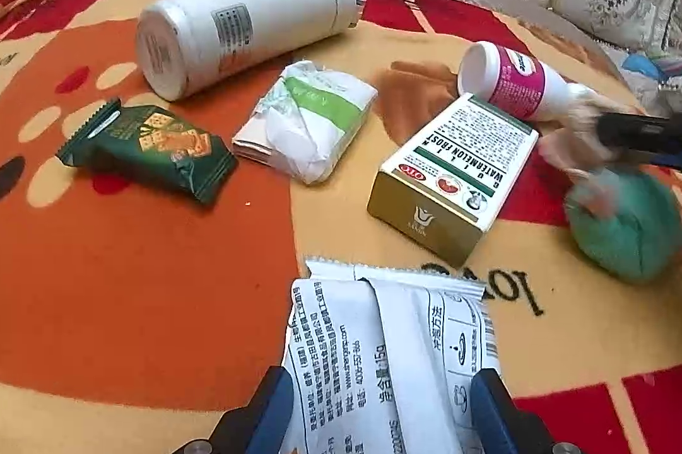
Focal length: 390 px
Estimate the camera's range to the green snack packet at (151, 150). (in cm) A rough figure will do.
Roughly 14 cm.
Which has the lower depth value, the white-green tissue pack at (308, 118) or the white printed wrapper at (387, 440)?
The white printed wrapper.
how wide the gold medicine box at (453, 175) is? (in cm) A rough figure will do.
Roughly 5 cm.
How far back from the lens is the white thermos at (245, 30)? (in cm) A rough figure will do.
Roughly 17 cm.
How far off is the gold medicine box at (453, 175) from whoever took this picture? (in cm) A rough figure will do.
Roughly 16 cm.
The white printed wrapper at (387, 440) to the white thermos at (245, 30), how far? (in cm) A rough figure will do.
Roughly 21 cm.
